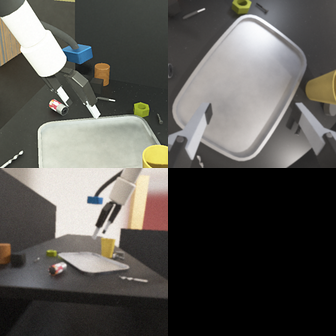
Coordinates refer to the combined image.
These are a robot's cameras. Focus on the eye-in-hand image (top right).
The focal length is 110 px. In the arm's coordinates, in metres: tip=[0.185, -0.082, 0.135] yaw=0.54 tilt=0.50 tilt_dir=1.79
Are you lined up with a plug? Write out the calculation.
Plug: pixel (192, 13)
Spot straight below the gripper: (238, 102)
Offset right in the image ≈ -0.106 m
Offset up in the image ≈ 0.185 m
Image right, in the arm's axes = (cos(yaw), sin(yaw)) = (cos(0.54), sin(0.54)) = (0.858, 0.514)
Image up, in the arm's axes = (-sin(yaw), cos(yaw)) = (-0.514, 0.858)
Move = offset right * image right + offset up * image up = -0.106 * (0.858, 0.514) + 0.185 * (-0.514, 0.858) = (-0.186, 0.104) m
New position = tip + move = (0.185, -0.082) + (-0.186, 0.104) = (-0.001, 0.022) m
Length of the move = sqrt((-0.186)^2 + 0.104^2) = 0.213 m
Lined up (within 0.02 m)? 0.213 >= 0.02, so no
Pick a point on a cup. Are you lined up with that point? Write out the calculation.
Cup: pixel (326, 89)
Spot straight below the gripper: (238, 102)
Offset right in the image ≈ 0.147 m
Offset up in the image ≈ 0.020 m
Image right, in the arm's axes = (cos(yaw), sin(yaw)) = (cos(0.54), sin(0.54)) = (0.858, 0.514)
Image up, in the arm's axes = (-sin(yaw), cos(yaw)) = (-0.514, 0.858)
Move = offset right * image right + offset up * image up = 0.147 * (0.858, 0.514) + 0.020 * (-0.514, 0.858) = (0.116, 0.093) m
New position = tip + move = (0.185, -0.082) + (0.116, 0.093) = (0.301, 0.011) m
Length of the move = sqrt(0.116^2 + 0.093^2) = 0.149 m
Lined up (within 0.02 m)? 0.149 >= 0.02, so no
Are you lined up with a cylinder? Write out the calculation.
Cylinder: pixel (330, 109)
Spot straight below the gripper: (238, 102)
Offset right in the image ≈ 0.229 m
Offset up in the image ≈ -0.025 m
Image right, in the arm's axes = (cos(yaw), sin(yaw)) = (cos(0.54), sin(0.54)) = (0.858, 0.514)
Image up, in the arm's axes = (-sin(yaw), cos(yaw)) = (-0.514, 0.858)
Move = offset right * image right + offset up * image up = 0.229 * (0.858, 0.514) + (-0.025) * (-0.514, 0.858) = (0.209, 0.096) m
New position = tip + move = (0.185, -0.082) + (0.209, 0.096) = (0.394, 0.014) m
Length of the move = sqrt(0.209^2 + 0.096^2) = 0.230 m
Lined up (within 0.02 m)? 0.230 >= 0.02, so no
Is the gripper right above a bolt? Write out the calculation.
Bolt: pixel (262, 8)
Spot straight below the gripper: (238, 102)
Offset right in the image ≈ 0.055 m
Offset up in the image ≈ 0.221 m
Image right, in the arm's axes = (cos(yaw), sin(yaw)) = (cos(0.54), sin(0.54)) = (0.858, 0.514)
Image up, in the arm's axes = (-sin(yaw), cos(yaw)) = (-0.514, 0.858)
Move = offset right * image right + offset up * image up = 0.055 * (0.858, 0.514) + 0.221 * (-0.514, 0.858) = (-0.066, 0.218) m
New position = tip + move = (0.185, -0.082) + (-0.066, 0.218) = (0.119, 0.136) m
Length of the move = sqrt((-0.066)^2 + 0.218^2) = 0.228 m
Lined up (within 0.02 m)? 0.228 >= 0.02, so no
